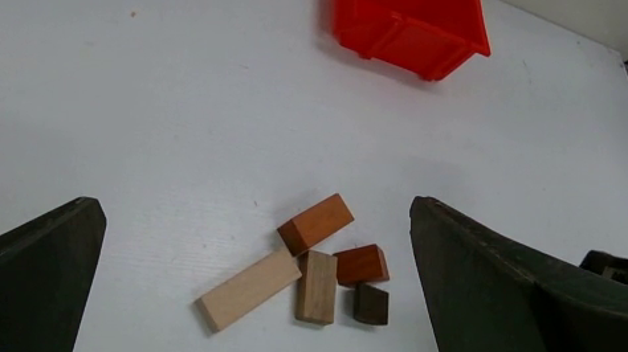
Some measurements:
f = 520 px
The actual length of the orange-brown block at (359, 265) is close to 4.4 cm.
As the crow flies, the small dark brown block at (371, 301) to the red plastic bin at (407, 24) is 29.3 cm.
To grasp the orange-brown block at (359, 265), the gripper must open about 2.9 cm.
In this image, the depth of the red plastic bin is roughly 55.8 cm.
